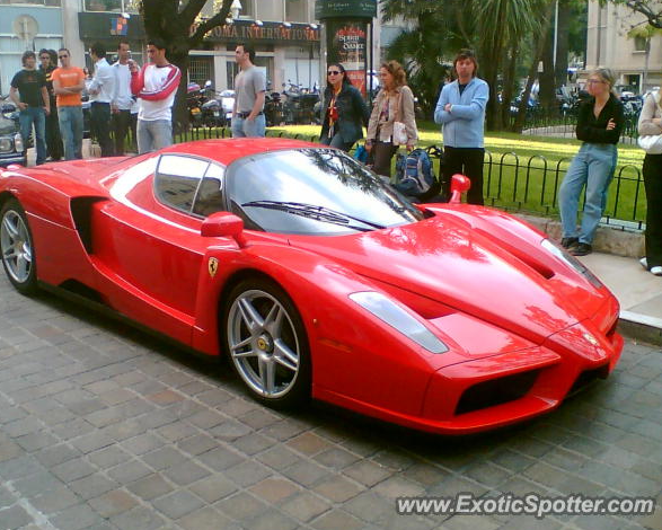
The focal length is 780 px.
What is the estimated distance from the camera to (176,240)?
4.48 metres

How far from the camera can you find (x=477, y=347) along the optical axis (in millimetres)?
3407

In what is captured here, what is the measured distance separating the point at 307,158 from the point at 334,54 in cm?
860

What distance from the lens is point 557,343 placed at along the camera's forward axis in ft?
11.7

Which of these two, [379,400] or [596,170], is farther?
[596,170]

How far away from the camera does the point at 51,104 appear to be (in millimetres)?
13723

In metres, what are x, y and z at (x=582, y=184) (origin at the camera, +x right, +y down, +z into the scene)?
(2.27, -0.73, 7.04)

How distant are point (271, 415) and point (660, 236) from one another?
401cm

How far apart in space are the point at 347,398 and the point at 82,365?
1879 millimetres

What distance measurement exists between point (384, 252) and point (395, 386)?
86cm

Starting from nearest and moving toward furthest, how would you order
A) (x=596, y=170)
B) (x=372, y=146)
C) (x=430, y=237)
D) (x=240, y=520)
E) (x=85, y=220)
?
(x=240, y=520) < (x=430, y=237) < (x=85, y=220) < (x=596, y=170) < (x=372, y=146)

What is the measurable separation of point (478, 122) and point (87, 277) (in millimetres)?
4204

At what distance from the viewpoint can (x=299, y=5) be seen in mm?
44592

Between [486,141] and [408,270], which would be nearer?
[408,270]

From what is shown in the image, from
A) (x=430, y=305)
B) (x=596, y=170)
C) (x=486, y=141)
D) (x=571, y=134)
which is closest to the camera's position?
(x=430, y=305)

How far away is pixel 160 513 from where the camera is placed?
9.94 feet

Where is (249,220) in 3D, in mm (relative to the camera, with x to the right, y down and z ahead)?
(-447, -245, 4285)

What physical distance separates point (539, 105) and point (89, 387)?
25169 millimetres

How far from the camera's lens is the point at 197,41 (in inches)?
669

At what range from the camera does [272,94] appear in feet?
82.3

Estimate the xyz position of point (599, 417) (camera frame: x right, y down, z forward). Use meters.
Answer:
(1.36, 0.77, 3.94)

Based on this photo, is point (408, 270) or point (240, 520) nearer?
point (240, 520)

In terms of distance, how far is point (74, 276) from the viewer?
17.1ft
